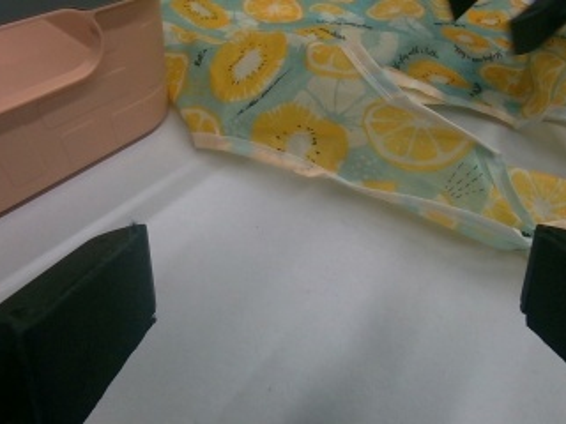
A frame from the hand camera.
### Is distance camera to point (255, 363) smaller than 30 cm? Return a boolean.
true

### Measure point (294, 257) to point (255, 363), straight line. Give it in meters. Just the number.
0.050

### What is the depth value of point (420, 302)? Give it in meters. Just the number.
0.163

